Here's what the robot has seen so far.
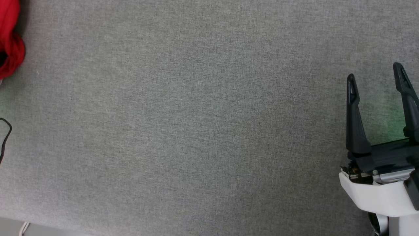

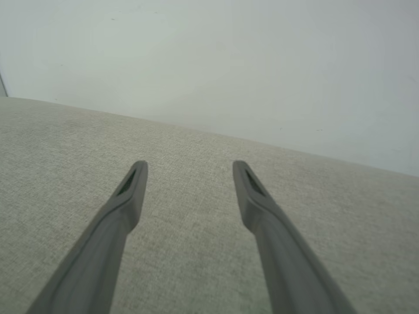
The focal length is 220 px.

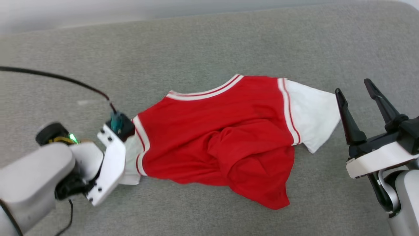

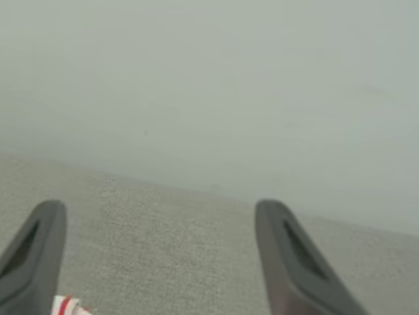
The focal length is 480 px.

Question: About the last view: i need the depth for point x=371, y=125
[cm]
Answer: 54.7

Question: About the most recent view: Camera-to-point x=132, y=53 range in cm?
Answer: 53.7

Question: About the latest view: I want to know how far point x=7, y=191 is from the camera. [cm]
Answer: 35.7

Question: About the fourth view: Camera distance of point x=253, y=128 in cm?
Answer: 56.0

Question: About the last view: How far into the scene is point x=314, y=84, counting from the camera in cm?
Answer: 53.3

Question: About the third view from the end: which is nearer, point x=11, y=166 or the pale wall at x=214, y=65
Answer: point x=11, y=166

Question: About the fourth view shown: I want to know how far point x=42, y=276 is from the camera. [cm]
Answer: 8.4

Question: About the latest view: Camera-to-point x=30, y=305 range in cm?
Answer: 7.9

